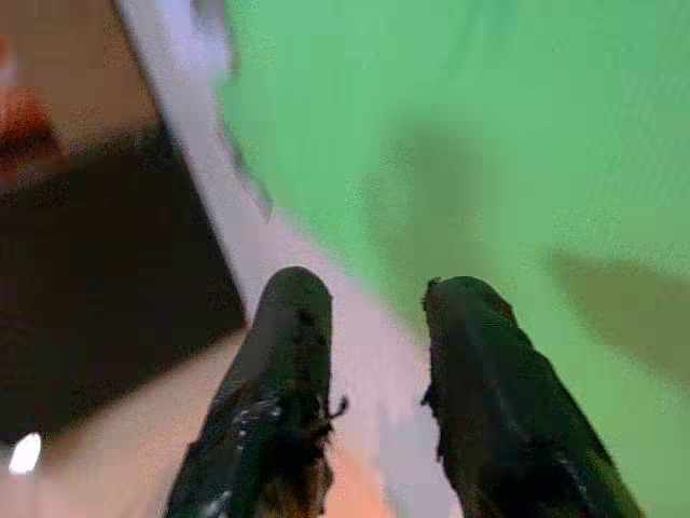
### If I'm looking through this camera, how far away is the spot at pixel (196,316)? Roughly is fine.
about 89 centimeters

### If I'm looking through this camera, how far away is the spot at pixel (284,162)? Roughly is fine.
about 37 centimeters

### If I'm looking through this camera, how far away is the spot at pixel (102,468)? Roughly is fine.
about 84 centimeters

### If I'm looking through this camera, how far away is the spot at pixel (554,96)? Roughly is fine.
about 14 centimeters

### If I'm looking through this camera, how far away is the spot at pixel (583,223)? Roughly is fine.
about 15 centimeters

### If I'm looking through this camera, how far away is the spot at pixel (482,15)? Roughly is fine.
about 14 centimeters

